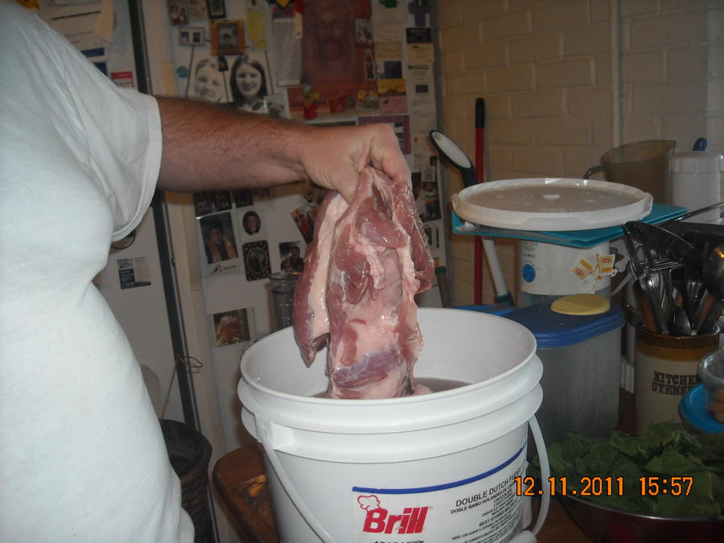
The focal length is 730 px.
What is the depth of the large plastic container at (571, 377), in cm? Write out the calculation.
Edges: (550, 297), (550, 443)
Physical size ≈ 22.7 cm
Size in pixels = 443 − 297 = 146 px
Distance from the camera = focal length × physical size ÷ size in pixels = 730 × 22.7 ÷ 146 = 113.5 cm
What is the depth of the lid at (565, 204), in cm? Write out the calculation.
Edges: (452, 204), (652, 204)
Physical size ≈ 33.7 cm
Size in pixels = 652 − 452 = 200 px
Distance from the camera = focal length × physical size ÷ size in pixels = 730 × 33.7 ÷ 200 = 123.0 cm
